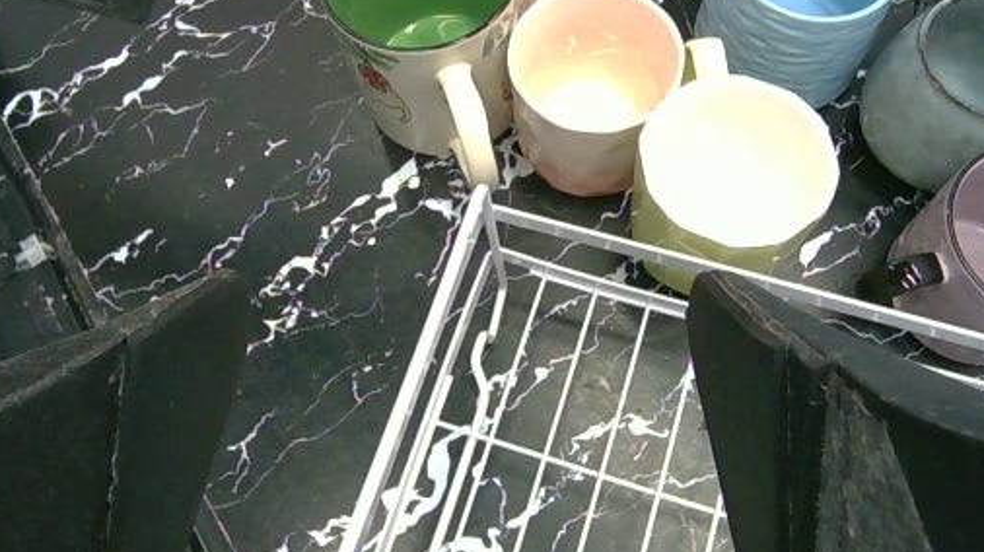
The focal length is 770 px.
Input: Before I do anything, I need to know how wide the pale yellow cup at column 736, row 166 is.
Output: ~8 cm.
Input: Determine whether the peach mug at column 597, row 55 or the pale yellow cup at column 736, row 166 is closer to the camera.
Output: The pale yellow cup.
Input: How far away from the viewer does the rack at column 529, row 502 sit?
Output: ~38 cm.
